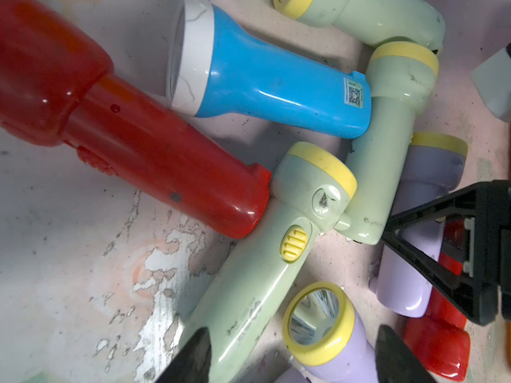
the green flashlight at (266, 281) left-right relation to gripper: left
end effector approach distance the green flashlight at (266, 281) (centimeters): 3.8
